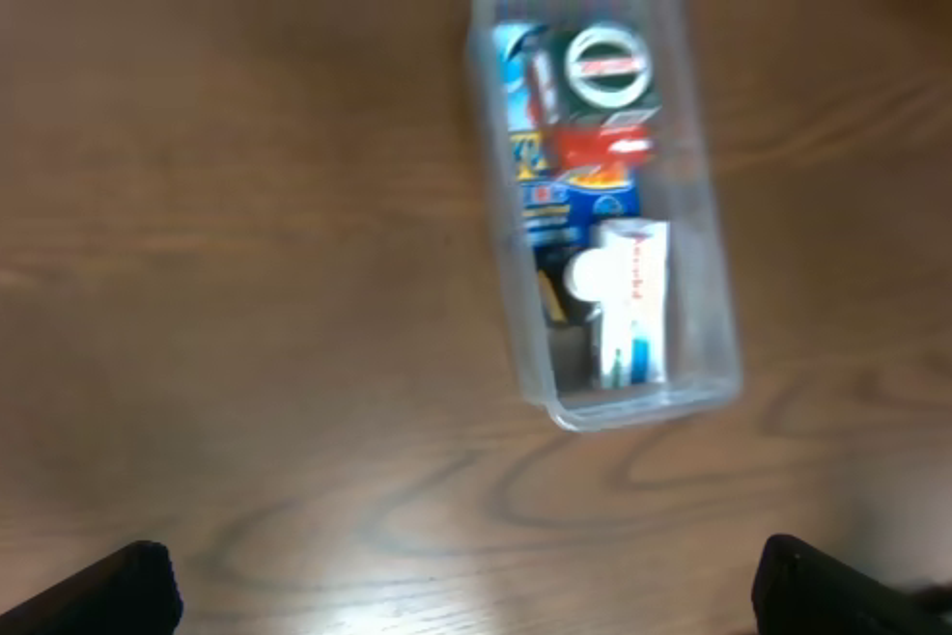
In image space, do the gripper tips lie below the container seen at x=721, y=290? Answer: yes
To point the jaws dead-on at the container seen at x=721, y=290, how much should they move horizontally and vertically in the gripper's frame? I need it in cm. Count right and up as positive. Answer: (+17.9, -7.5)
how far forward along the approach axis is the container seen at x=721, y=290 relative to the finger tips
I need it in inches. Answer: 12.5
